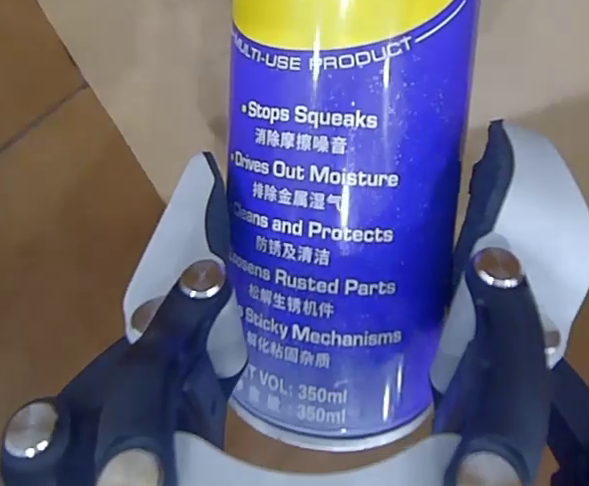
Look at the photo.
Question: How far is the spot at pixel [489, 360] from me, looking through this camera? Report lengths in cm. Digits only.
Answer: 7.3

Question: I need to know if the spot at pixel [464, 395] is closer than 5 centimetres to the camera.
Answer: No

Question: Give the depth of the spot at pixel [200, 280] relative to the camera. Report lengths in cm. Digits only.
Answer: 9.2

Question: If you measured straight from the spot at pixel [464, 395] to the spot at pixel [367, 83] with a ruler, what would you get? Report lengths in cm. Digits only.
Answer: 6.0

